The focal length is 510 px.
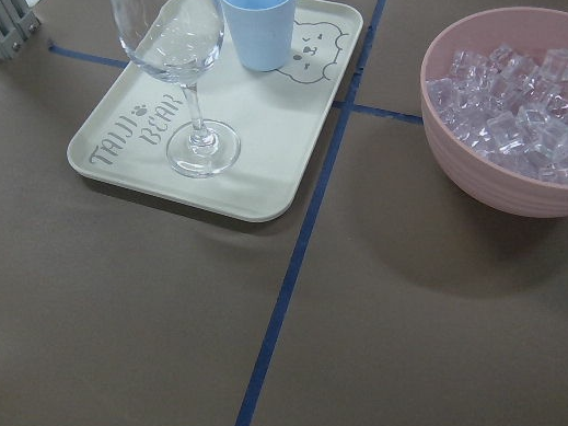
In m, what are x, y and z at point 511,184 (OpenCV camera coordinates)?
(0.160, -0.020, 0.354)

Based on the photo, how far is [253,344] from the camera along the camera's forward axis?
387 mm

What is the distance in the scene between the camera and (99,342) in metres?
0.394

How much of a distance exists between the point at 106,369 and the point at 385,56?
16.39 inches

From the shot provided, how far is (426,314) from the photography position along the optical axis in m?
0.392

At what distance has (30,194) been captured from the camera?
474 millimetres

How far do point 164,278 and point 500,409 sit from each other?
0.895ft

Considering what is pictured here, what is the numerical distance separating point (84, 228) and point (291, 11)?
0.282m

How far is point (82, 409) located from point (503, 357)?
0.309 metres

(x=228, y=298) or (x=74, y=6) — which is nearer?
(x=228, y=298)

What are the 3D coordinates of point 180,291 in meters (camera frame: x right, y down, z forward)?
(-0.084, 0.064, 0.413)

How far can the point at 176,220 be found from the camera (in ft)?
1.483

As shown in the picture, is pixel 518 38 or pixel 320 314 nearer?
pixel 320 314

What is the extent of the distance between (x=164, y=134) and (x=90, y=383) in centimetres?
24.2

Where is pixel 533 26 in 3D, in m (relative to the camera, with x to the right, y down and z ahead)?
(0.224, -0.167, 0.450)

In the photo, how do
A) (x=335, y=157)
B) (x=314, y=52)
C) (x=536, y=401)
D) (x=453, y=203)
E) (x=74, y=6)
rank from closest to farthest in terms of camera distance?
1. (x=536, y=401)
2. (x=453, y=203)
3. (x=335, y=157)
4. (x=314, y=52)
5. (x=74, y=6)

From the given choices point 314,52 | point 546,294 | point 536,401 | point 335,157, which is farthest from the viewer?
point 314,52

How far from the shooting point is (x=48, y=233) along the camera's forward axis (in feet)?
1.477

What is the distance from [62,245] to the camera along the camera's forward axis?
1.452 ft

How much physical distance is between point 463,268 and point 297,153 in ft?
0.603

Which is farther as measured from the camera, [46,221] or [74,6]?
[74,6]

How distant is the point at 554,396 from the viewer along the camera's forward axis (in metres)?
0.354

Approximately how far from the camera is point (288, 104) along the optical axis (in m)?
0.521
